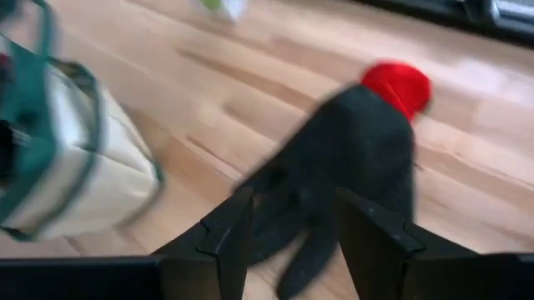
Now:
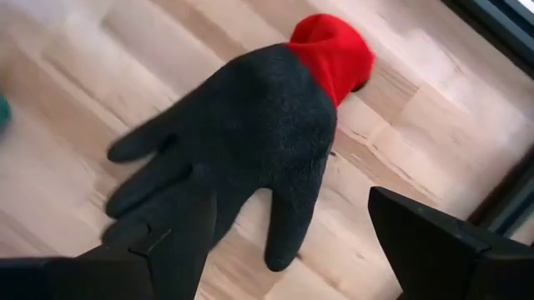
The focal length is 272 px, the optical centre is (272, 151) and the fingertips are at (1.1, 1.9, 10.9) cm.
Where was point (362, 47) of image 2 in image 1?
[418, 73]
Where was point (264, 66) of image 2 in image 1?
[345, 102]
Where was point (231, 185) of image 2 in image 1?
[333, 206]
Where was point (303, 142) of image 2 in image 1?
[388, 153]
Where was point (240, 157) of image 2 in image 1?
[337, 179]
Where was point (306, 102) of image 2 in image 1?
[383, 122]
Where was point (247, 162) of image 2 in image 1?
[343, 182]
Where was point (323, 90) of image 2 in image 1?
[395, 109]
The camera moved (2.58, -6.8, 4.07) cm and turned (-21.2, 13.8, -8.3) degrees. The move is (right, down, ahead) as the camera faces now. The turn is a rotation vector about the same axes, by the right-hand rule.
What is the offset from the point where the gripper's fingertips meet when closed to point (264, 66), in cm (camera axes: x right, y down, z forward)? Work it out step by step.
Same point in image 1: (345, 102)
Lens distortion: small
Without the rotation = (345, 102) rotated by (21.2, -13.8, 8.3) degrees = (297, -2)
Disparity in y = -2 - 66 = -68 px
Pixels from centre = -2 - 151 = -153 px
Depth = (focal length * move down - pixels from centre * move ahead) / disparity = (272 * (-6.8) - (-153) * 4.07) / (-68) = (-1849.6 - (-622.71)) / (-68) = -1226.89 / (-68) = 18.0 cm
Right of the camera = (x - centre x) * depth / focal length = (264 - 272) * 18.0 / 272 = -0.5 cm
Down from the camera = (y - centre y) * depth / focal length = (66 - 151) * 18.0 / 272 = -5.6 cm
From the fingertips = (right, down, depth) - fingertips = (-0.5, -5.6, 18.0) - (1.1, 1.9, 10.9) = (-1.6, -7.5, 7.1) cm
Would the fingertips close on that exact spot? no
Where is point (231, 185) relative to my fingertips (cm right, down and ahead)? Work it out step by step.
Same point in image 1: (333, 206)
Lens distortion: small
Without the rotation = (333, 206) rotated by (21.2, -13.8, 8.3) degrees = (265, 107)
Disparity in y = 107 - 185 = -78 px
Pixels from centre = 107 - 151 = -44 px
Depth = (focal length * move down - pixels from centre * move ahead) / disparity = (272 * (-6.8) - (-44) * 4.07) / (-78) = (-1849.6 - (-179.08)) / (-78) = -1670.52 / (-78) = 21.4 cm
Right of the camera = (x - centre x) * depth / focal length = (231 - 272) * 21.4 / 272 = -3.2 cm
Down from the camera = (y - centre y) * depth / focal length = (185 - 151) * 21.4 / 272 = 2.7 cm
From the fingertips = (right, down, depth) - fingertips = (-3.2, 2.7, 21.4) - (1.1, 1.9, 10.9) = (-4.3, 0.8, 10.5) cm
Would the fingertips close on that exact spot? no
